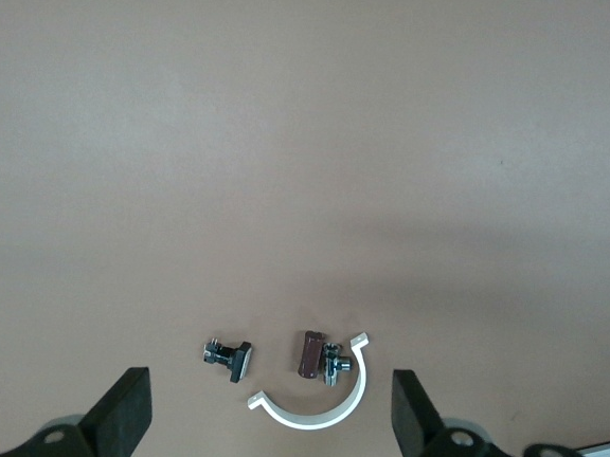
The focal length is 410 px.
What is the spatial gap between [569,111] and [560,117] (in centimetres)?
1.4

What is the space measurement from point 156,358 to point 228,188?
0.27 m

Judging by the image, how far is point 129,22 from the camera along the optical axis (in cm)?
52.6

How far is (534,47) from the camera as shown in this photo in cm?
55.1

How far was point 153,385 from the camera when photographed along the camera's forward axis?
59.3 centimetres

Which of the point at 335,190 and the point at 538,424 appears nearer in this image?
the point at 335,190

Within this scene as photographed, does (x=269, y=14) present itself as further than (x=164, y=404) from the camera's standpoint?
No

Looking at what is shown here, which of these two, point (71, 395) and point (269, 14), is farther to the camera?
point (71, 395)

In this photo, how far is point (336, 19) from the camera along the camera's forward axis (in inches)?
21.10

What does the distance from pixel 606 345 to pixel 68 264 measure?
79.2 cm

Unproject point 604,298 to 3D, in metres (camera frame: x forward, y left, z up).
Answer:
(0.602, -0.438, -0.103)

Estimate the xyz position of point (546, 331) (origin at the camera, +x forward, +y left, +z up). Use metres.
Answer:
(0.605, -0.357, -0.153)

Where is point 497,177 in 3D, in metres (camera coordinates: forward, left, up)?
(0.571, -0.265, 0.071)

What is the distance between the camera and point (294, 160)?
0.56 m

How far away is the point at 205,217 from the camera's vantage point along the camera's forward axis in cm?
56.3

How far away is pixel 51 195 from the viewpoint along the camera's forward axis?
551mm

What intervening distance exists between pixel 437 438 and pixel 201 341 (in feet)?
1.72

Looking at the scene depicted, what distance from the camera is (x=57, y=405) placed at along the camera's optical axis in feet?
1.94

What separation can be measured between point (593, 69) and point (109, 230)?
692 mm

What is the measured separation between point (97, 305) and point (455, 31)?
0.62m

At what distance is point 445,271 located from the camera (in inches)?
23.06
